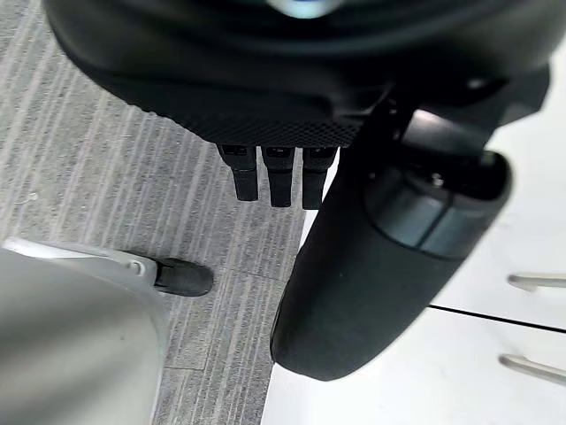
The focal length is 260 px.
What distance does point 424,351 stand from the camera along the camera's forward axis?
27.8 centimetres

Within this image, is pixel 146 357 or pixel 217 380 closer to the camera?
pixel 146 357

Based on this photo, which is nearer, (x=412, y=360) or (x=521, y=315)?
(x=521, y=315)

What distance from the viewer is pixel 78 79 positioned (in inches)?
20.40

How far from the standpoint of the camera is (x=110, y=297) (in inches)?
6.32

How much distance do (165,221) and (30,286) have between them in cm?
46.5

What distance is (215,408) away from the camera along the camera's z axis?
549 millimetres

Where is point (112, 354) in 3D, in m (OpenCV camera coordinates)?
(-0.122, 0.087, 0.174)

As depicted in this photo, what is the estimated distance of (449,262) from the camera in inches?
1.90

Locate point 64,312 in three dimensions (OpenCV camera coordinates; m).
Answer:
(-0.110, 0.042, 0.124)

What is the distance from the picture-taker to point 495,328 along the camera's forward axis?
0.736 feet

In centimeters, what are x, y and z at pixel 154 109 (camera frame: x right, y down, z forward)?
(-3.4, -2.7, 6.2)

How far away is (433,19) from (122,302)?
244 mm

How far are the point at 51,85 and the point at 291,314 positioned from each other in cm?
70.4

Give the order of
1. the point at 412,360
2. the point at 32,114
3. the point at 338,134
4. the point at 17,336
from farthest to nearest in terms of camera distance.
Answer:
the point at 32,114
the point at 412,360
the point at 17,336
the point at 338,134

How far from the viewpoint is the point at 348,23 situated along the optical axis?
0.126ft

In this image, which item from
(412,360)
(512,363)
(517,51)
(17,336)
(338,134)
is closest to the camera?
(517,51)

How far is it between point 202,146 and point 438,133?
61.6cm

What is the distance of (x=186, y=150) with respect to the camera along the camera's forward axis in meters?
0.578

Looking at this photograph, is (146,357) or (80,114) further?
(80,114)

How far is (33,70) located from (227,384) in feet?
2.410

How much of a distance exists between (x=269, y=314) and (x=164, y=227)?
0.983ft

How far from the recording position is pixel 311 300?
60 millimetres
